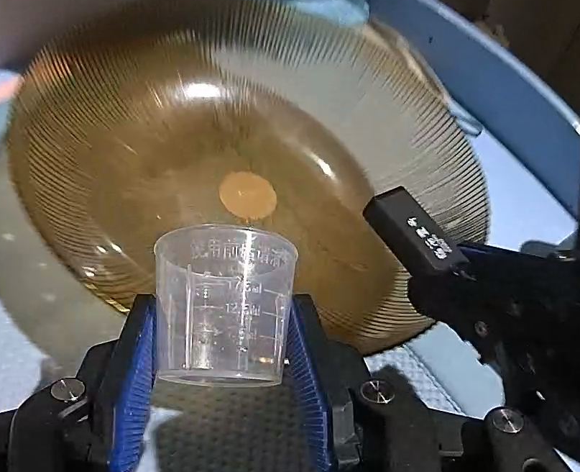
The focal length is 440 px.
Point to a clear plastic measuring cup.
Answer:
(222, 307)

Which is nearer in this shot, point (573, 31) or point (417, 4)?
point (417, 4)

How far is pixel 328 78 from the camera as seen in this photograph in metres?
0.33

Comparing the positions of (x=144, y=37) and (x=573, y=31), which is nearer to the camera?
(x=144, y=37)

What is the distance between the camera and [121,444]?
7.1 centimetres

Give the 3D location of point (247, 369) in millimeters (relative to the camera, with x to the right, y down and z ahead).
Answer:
(-10, 35, 112)

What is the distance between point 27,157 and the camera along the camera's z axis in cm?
17.9

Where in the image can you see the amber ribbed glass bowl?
(154, 145)

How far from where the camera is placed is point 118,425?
2.83 inches

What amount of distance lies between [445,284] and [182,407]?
136 millimetres

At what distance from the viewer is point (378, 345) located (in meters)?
0.19

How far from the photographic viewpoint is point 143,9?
25.3 centimetres

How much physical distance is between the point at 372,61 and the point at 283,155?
10.1 cm

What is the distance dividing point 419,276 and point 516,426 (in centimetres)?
9.9

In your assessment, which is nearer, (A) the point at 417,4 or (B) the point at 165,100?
(B) the point at 165,100

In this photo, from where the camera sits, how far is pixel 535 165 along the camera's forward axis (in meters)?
0.43

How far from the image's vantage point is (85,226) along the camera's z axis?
0.21 meters

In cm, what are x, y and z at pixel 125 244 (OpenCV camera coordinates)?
(-8.9, 0.5, 22.8)

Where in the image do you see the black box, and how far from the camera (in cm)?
(416, 232), 17.7 cm

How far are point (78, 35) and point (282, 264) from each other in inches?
7.85
